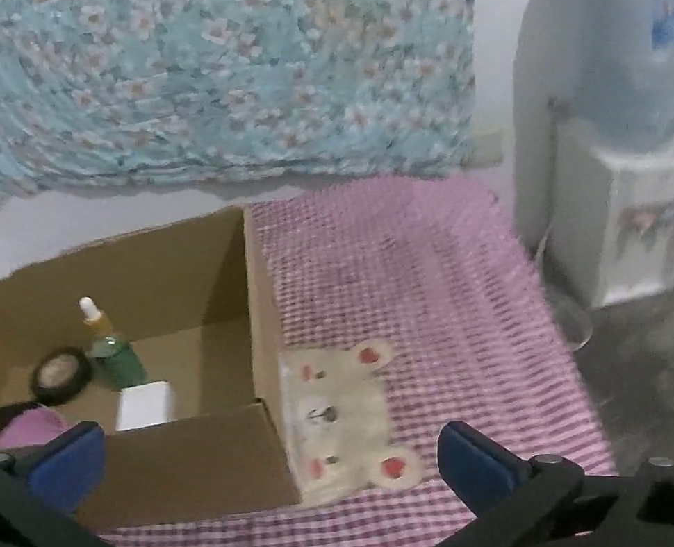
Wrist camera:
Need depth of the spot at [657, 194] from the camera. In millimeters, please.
872 millimeters
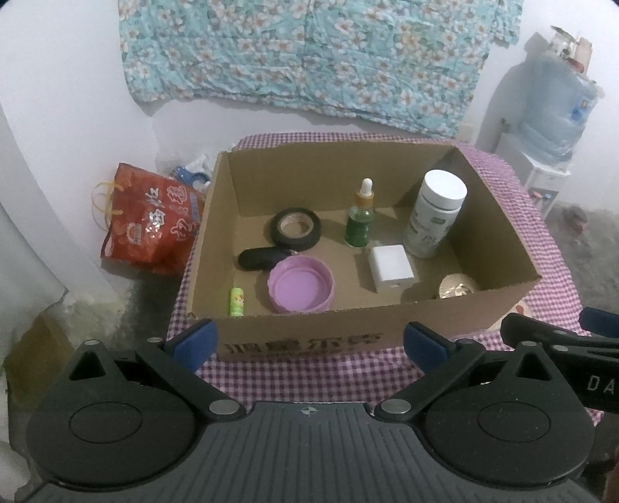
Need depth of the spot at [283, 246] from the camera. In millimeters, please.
345 millimeters
